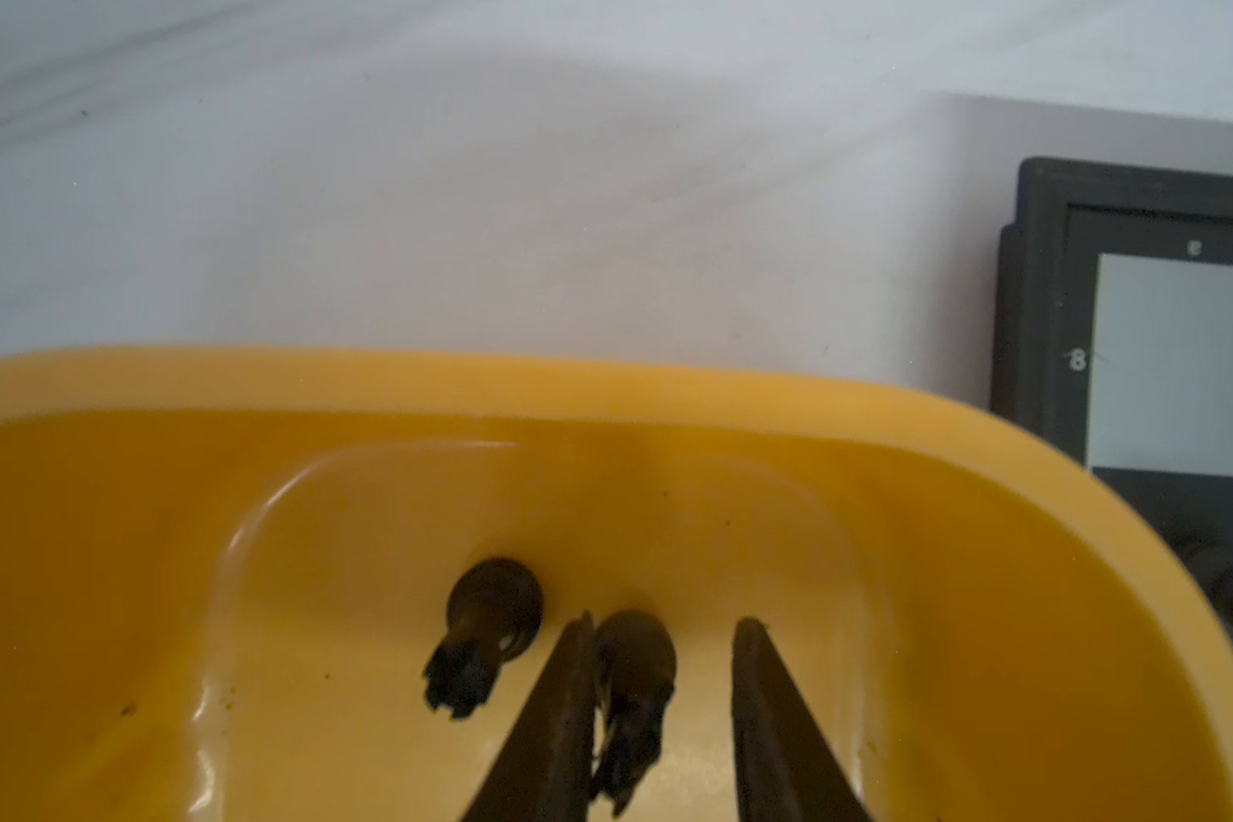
- the black pawn at (493,611) observed depth: 0.10 meters
- distance between the yellow tray at (159,543) and the black pawn at (493,611): 0.06 meters
- the black pawn at (493,611) span: 0.03 meters
